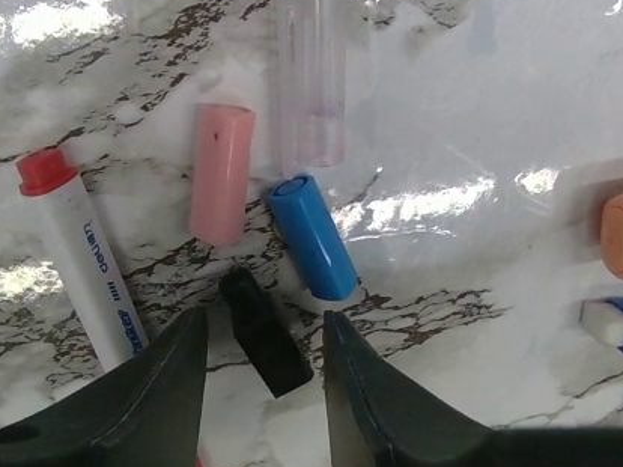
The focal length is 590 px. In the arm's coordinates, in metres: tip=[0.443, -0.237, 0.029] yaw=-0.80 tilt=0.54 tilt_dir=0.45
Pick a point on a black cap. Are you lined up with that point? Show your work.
Black cap: pixel (273, 351)
Where the gripper would land: (266, 324)
Offset right in the image ≈ 0.001 m
Offset up in the image ≈ -0.006 m
Image right, in the arm's axes = (cos(yaw), sin(yaw)) = (cos(-0.80), sin(-0.80)) = (0.697, -0.717)
Image up, in the arm's axes = (-sin(yaw), cos(yaw)) = (0.717, 0.697)
Move = offset right * image right + offset up * image up = 0.001 * (0.697, -0.717) + (-0.006) * (0.717, 0.697) = (-0.004, -0.005) m
Goal = tip + move = (0.443, -0.237) + (-0.004, -0.005) = (0.439, -0.242) m
Distance to move = sqrt((-0.004)^2 + (-0.005)^2) = 0.006 m
Lined up (within 0.02 m)? 0.006 < 0.02, so yes
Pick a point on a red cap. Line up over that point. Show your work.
Red cap: pixel (44, 170)
Where the gripper would land: (266, 324)
Offset right in the image ≈ -0.047 m
Offset up in the image ≈ 0.042 m
Image right, in the arm's axes = (cos(yaw), sin(yaw)) = (cos(-0.80), sin(-0.80)) = (0.697, -0.717)
Image up, in the arm's axes = (-sin(yaw), cos(yaw)) = (0.717, 0.697)
Move = offset right * image right + offset up * image up = -0.047 * (0.697, -0.717) + 0.042 * (0.717, 0.697) = (-0.003, 0.063) m
Goal = tip + move = (0.443, -0.237) + (-0.003, 0.063) = (0.440, -0.174) m
Distance to move = sqrt((-0.003)^2 + 0.063^2) = 0.063 m
Lined up already (within 0.02 m)? 0.063 >= 0.02, so no
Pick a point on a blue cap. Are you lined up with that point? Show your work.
Blue cap: pixel (298, 208)
Where the gripper would land: (266, 324)
Offset right in the image ≈ 0.007 m
Offset up in the image ≈ 0.032 m
Image right, in the arm's axes = (cos(yaw), sin(yaw)) = (cos(-0.80), sin(-0.80)) = (0.697, -0.717)
Image up, in the arm's axes = (-sin(yaw), cos(yaw)) = (0.717, 0.697)
Move = offset right * image right + offset up * image up = 0.007 * (0.697, -0.717) + 0.032 * (0.717, 0.697) = (0.028, 0.017) m
Goal = tip + move = (0.443, -0.237) + (0.028, 0.017) = (0.471, -0.220) m
Distance to move = sqrt(0.028^2 + 0.017^2) = 0.033 m
Lined up (within 0.02 m)? 0.033 >= 0.02, so no
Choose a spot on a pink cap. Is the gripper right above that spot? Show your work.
Pink cap: pixel (224, 128)
Where the gripper would land: (266, 324)
Offset right in the image ≈ -0.009 m
Offset up in the image ≈ 0.050 m
Image right, in the arm's axes = (cos(yaw), sin(yaw)) = (cos(-0.80), sin(-0.80)) = (0.697, -0.717)
Image up, in the arm's axes = (-sin(yaw), cos(yaw)) = (0.717, 0.697)
Move = offset right * image right + offset up * image up = -0.009 * (0.697, -0.717) + 0.050 * (0.717, 0.697) = (0.030, 0.041) m
Goal = tip + move = (0.443, -0.237) + (0.030, 0.041) = (0.473, -0.196) m
Distance to move = sqrt(0.030^2 + 0.041^2) = 0.051 m
Lined up (within 0.02 m)? 0.051 >= 0.02, so no
